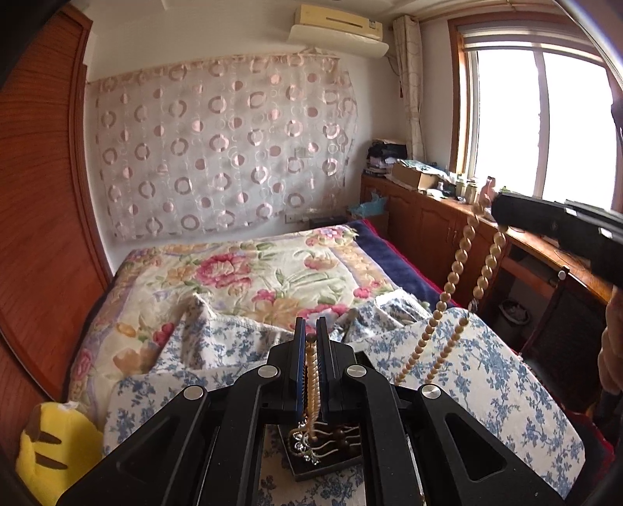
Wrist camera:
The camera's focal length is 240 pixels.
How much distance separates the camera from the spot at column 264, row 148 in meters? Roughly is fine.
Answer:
It's roughly 1.8 m from the lens.
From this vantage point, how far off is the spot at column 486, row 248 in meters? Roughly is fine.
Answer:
The spot at column 486, row 248 sits about 1.1 m away.
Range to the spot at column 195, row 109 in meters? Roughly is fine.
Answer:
It's about 1.4 m away.
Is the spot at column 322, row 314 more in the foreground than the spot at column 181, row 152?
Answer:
Yes
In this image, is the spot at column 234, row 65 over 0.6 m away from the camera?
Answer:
Yes
